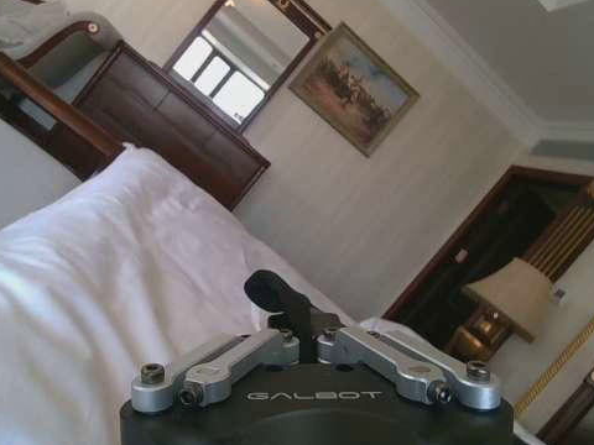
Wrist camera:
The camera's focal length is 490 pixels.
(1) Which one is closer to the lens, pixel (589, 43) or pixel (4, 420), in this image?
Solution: Pixel (4, 420)
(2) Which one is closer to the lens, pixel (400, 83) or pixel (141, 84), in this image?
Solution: Pixel (141, 84)
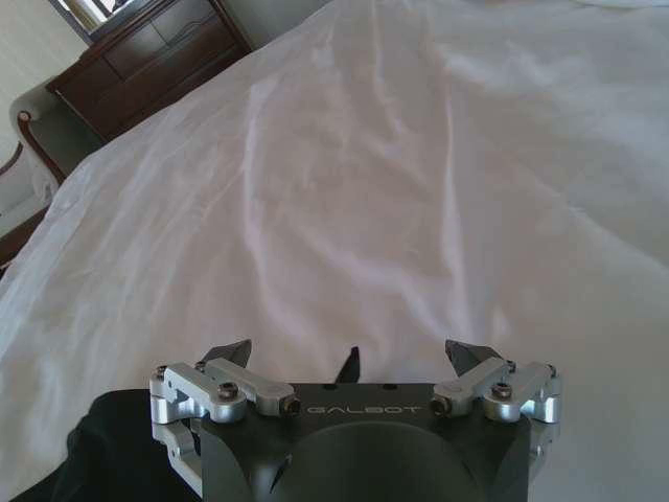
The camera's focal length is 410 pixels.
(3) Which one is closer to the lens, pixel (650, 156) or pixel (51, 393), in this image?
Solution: Pixel (650, 156)
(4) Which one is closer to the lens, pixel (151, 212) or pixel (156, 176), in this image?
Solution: Pixel (151, 212)
